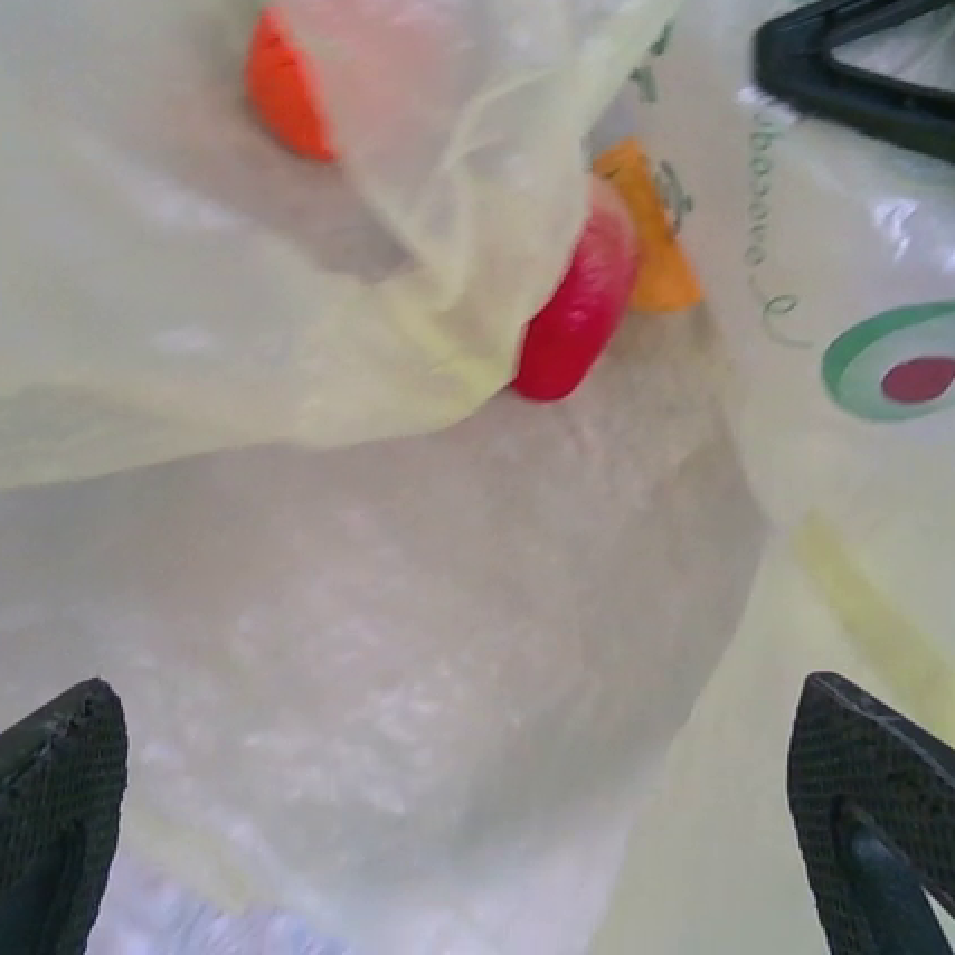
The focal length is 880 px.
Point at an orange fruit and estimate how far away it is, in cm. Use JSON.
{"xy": [282, 83], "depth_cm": 29.0}
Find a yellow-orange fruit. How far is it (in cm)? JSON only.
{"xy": [656, 242], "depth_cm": 28.3}
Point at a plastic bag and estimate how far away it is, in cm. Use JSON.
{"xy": [184, 329], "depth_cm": 26.8}
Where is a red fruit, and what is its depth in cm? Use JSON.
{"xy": [573, 309], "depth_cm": 26.9}
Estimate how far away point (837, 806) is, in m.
0.084
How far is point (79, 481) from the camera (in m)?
0.239
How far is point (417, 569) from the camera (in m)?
0.273
